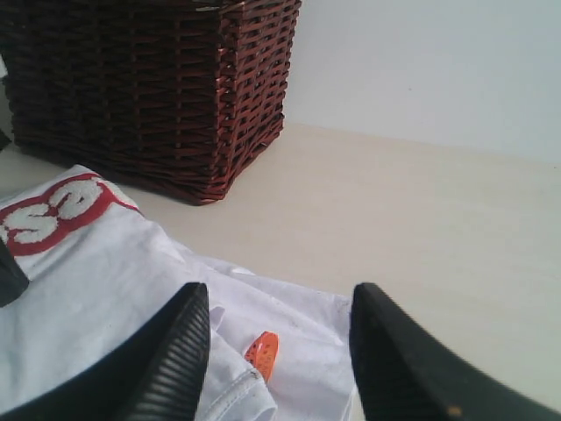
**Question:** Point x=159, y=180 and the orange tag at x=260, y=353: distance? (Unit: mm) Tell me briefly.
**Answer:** Taking depth into account, point x=159, y=180 and the orange tag at x=260, y=353 are 241 mm apart.

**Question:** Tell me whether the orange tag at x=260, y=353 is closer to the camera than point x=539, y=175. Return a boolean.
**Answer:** true

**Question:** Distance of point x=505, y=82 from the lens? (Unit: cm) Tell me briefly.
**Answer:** Point x=505, y=82 has a depth from the camera of 58.7 cm.

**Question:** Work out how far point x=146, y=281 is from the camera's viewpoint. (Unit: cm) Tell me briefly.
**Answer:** Point x=146, y=281 sits 34.5 cm from the camera.

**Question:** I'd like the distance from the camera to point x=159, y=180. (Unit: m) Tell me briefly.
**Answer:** Point x=159, y=180 has a depth from the camera of 0.470 m.

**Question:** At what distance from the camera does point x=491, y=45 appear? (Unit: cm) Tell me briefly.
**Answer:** The distance between the lens and point x=491, y=45 is 56.5 cm.

